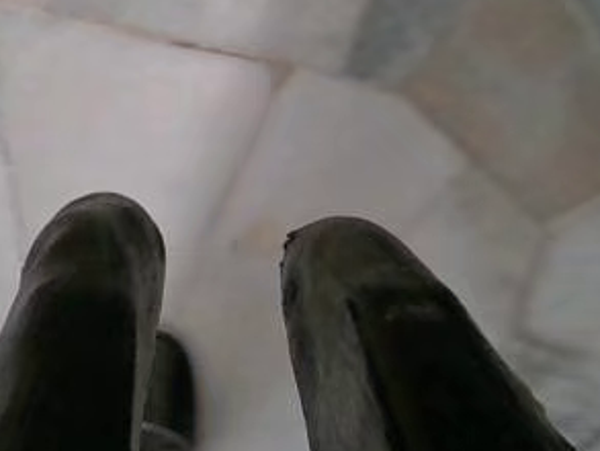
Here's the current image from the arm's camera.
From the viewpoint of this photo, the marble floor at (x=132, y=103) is 61.6 centimetres away.
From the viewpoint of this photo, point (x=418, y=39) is 64.4 centimetres away.
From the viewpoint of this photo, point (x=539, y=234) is 66.6 centimetres away.
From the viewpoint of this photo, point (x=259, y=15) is 62.7 centimetres away.
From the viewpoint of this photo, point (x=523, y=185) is 66.2 centimetres away.
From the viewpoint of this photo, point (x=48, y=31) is 60.5 centimetres away.
